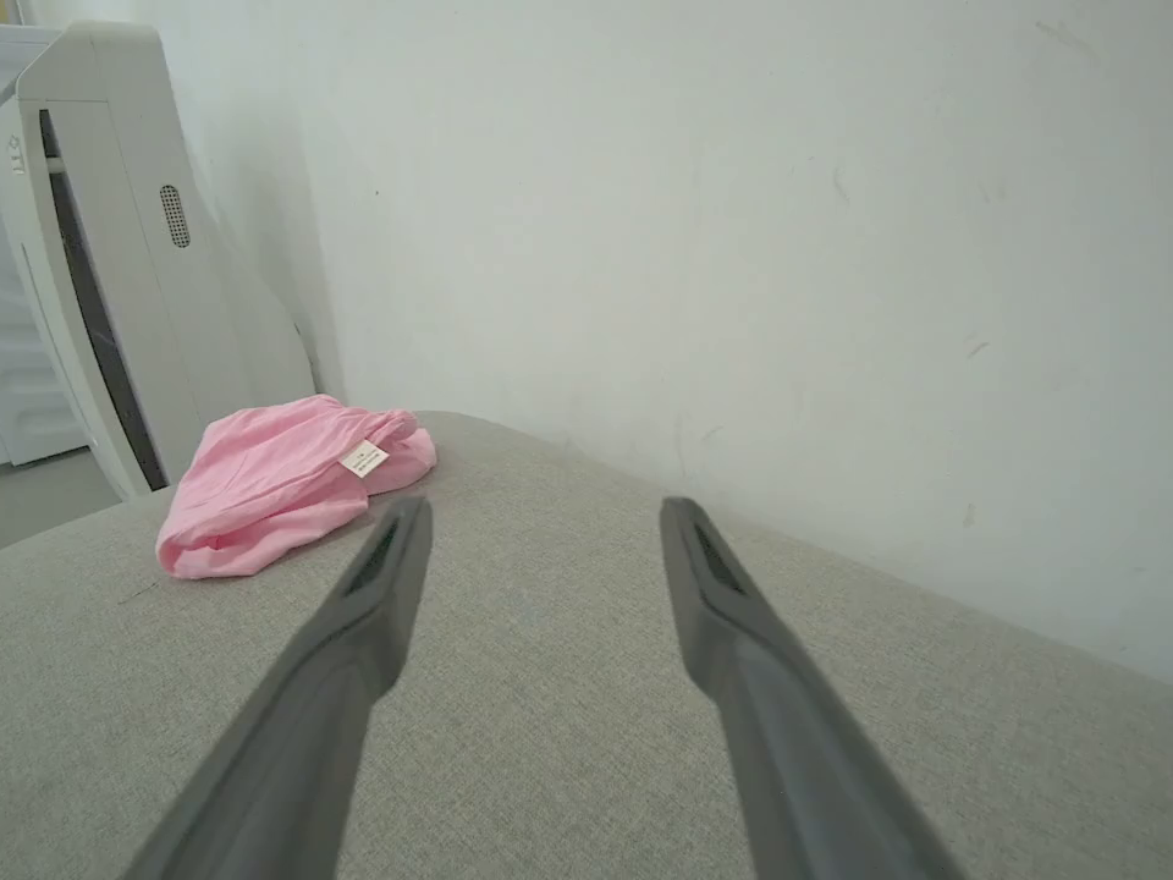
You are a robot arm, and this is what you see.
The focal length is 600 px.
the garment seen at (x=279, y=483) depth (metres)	0.40
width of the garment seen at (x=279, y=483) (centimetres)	18
